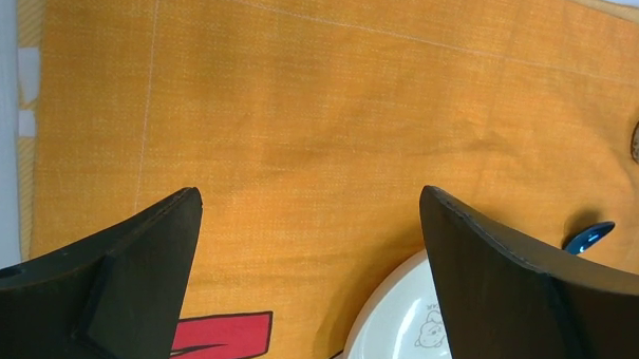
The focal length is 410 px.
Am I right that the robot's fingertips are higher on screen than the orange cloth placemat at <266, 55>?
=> No.
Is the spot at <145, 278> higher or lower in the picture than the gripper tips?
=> Lower.
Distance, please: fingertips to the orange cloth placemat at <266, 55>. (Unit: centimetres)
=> 10.0 cm.
